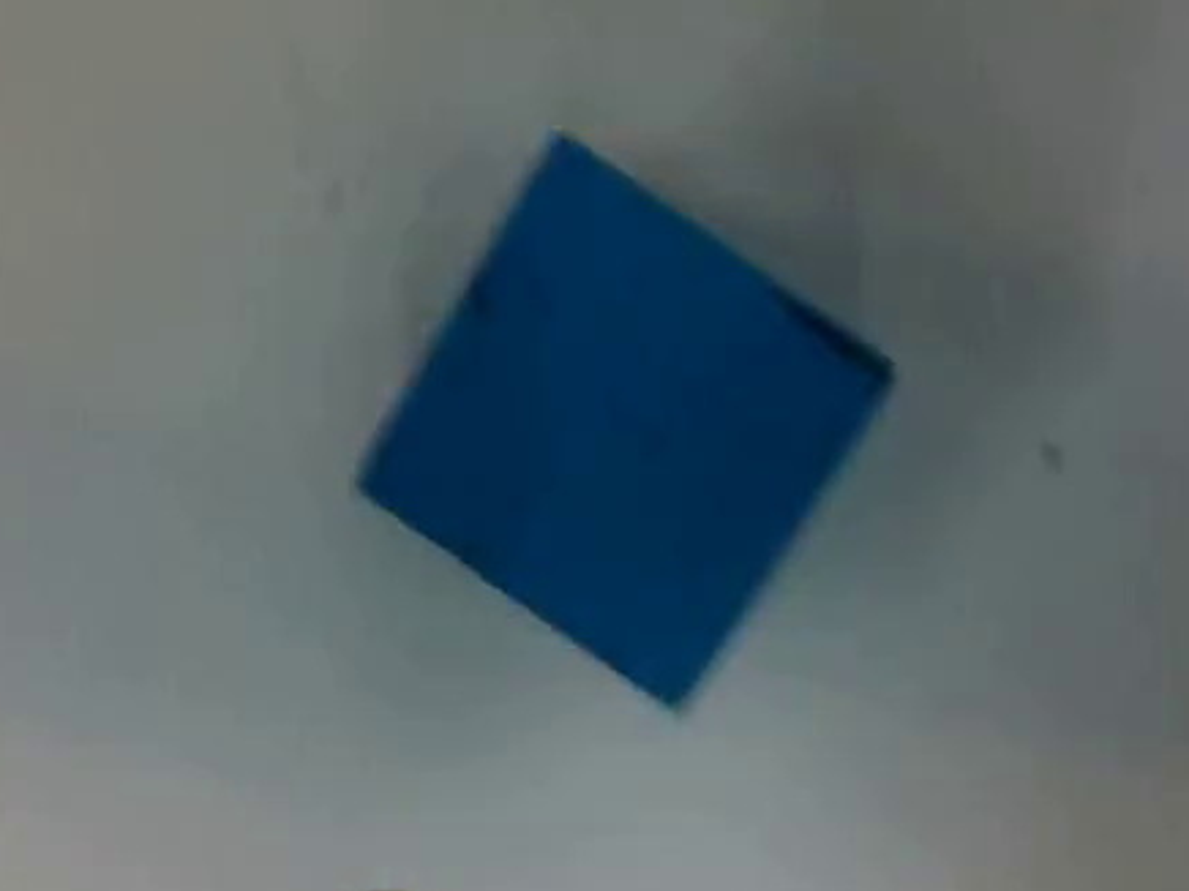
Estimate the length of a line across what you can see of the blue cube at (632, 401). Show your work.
Actual size ≈ 5.3 cm
Edges: (502, 591), (735, 252)
Size in the image = sqrt((735 - 502)^2 + (591 - 252)^2) = 411 px
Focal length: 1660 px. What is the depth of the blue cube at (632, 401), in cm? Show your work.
Depth = focal length * actual size / size in the image = 1660 * 5.3 / 411 = 21.4 cm
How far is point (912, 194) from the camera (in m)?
0.245
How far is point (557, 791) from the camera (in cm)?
26.0
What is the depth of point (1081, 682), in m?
0.248
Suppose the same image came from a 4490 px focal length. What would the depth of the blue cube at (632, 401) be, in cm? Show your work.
Depth = focal length * actual size / size in the image = 4490 * 5.3 / 411 = 57.9 cm
